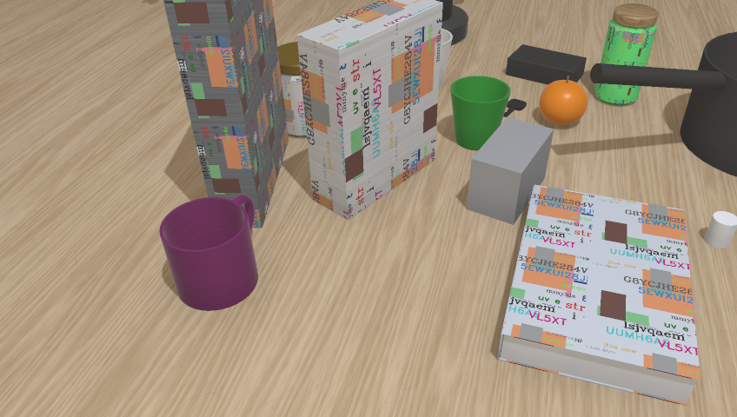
Measured from the camera, the mug at [216, 266] is 567 millimetres away.
Comparing the box at [544, 65] and the book at [604, 294], the smaller distance from the camera belongs to the book.
The depth of the block at [508, 169] is 654 millimetres.
In camera coordinates, the spot at [284, 108] has a depth of 811 millimetres.
Depth-wise, of the spot at [669, 287] and the spot at [723, 112], the nearer is the spot at [669, 287].
The distance of the book at [604, 294] from the block at [508, 169] is about 167 millimetres.
The segment joining the mug at [216, 266] and the box at [544, 65] has a length of 619 millimetres.
